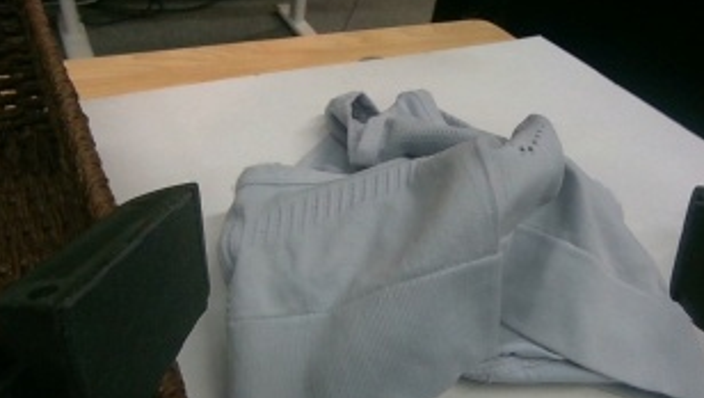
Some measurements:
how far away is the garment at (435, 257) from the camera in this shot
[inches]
8.6 inches.
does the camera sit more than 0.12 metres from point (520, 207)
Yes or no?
Yes.
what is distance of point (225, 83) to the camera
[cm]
43.4 centimetres.
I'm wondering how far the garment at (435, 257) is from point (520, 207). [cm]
4.8 centimetres.
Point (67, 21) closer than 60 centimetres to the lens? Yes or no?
No.
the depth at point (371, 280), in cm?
22.7 centimetres.
